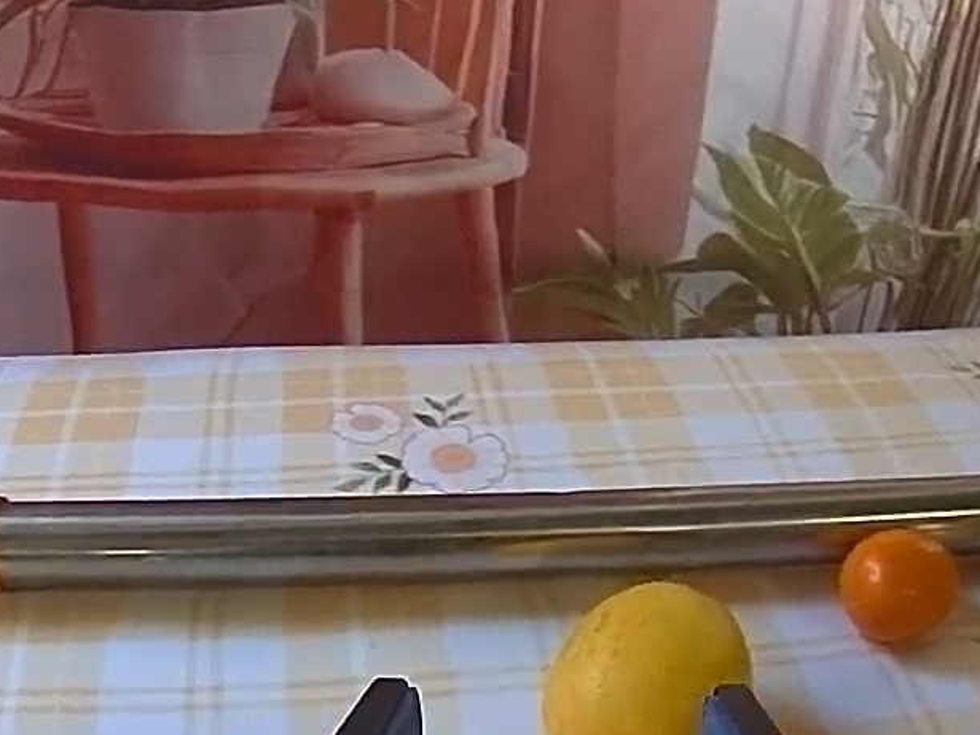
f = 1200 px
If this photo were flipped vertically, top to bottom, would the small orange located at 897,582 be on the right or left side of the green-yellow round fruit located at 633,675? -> right
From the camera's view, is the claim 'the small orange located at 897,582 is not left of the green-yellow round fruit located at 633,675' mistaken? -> no
